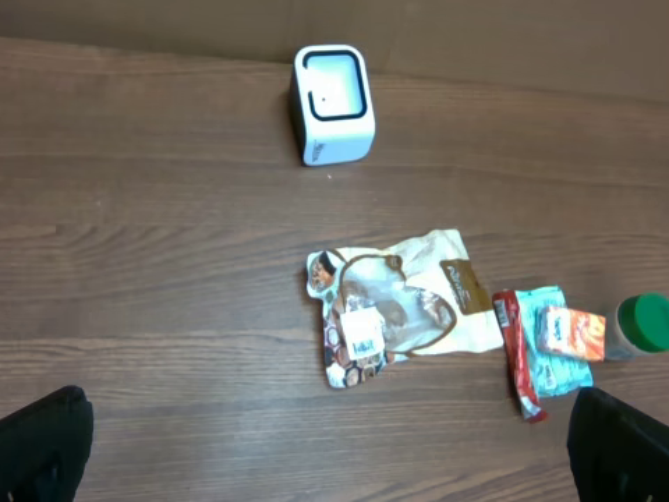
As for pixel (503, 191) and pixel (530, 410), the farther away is pixel (503, 191).
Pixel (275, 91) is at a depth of 613mm.
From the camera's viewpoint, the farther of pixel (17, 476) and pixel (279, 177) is pixel (279, 177).
